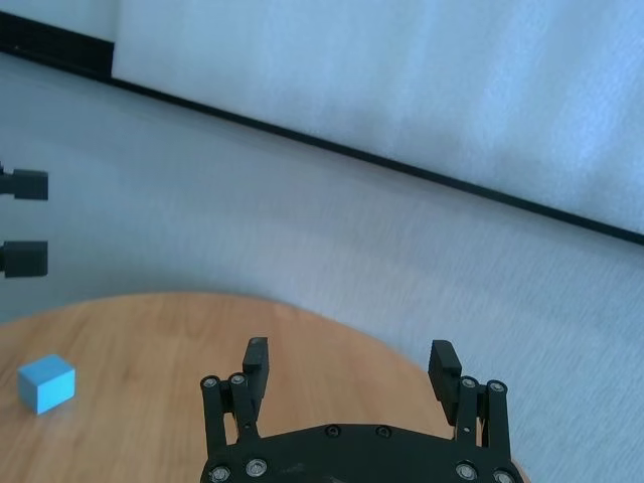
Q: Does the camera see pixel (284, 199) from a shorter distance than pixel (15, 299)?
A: yes
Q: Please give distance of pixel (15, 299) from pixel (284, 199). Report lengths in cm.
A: roughly 61.3 cm
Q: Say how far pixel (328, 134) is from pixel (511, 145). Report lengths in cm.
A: roughly 21.1 cm
